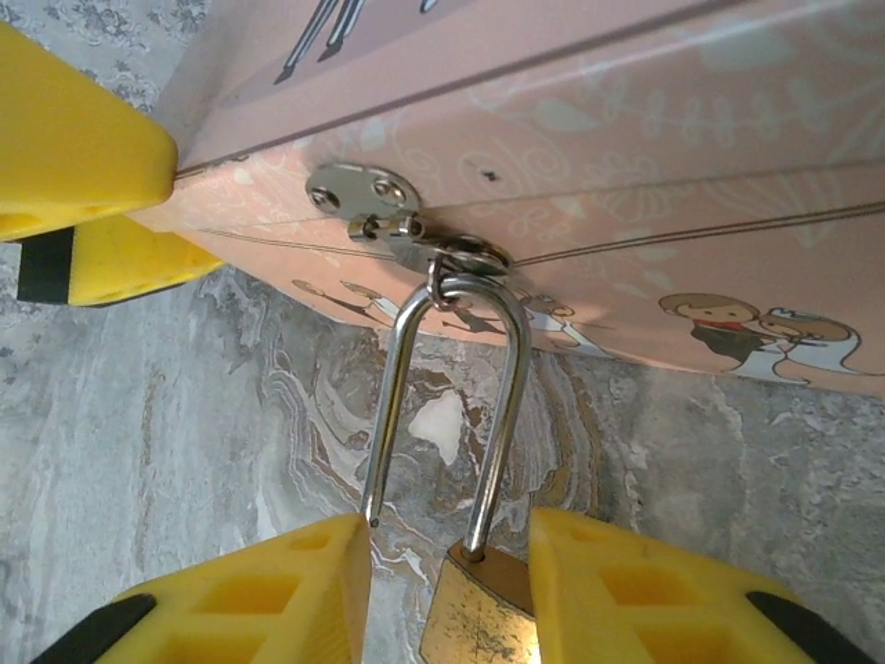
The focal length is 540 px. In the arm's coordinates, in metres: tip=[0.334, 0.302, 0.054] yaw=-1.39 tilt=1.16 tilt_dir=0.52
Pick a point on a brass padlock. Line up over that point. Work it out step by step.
Brass padlock: pixel (477, 609)
Where the gripper would land: (505, 554)
Gap right in the image ~ -0.006 m
Gap up in the image ~ -0.010 m
Image right, in the arm's axes = (cos(yaw), sin(yaw)) = (cos(-1.39), sin(-1.39)) = (0.180, -0.984)
Image up, in the arm's axes = (-sin(yaw), cos(yaw)) = (0.984, 0.180)
Move = gap right * image right + gap up * image up = -0.006 * (0.180, -0.984) + (-0.010) * (0.984, 0.180) = (-0.011, 0.004) m
Target = tip + move = (0.334, 0.302) + (-0.011, 0.004) = (0.323, 0.306) m
Distance to move = sqrt((-0.011)**2 + 0.004**2) = 0.012 m
Lined up before moving (within 0.02 m)? 0.012 < 0.02, so yes
